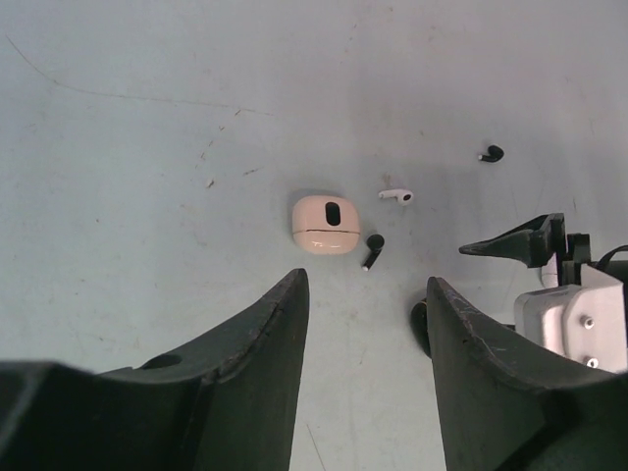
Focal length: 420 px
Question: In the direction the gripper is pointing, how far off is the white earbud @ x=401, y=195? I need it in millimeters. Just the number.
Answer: 181

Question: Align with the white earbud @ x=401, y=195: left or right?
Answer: right

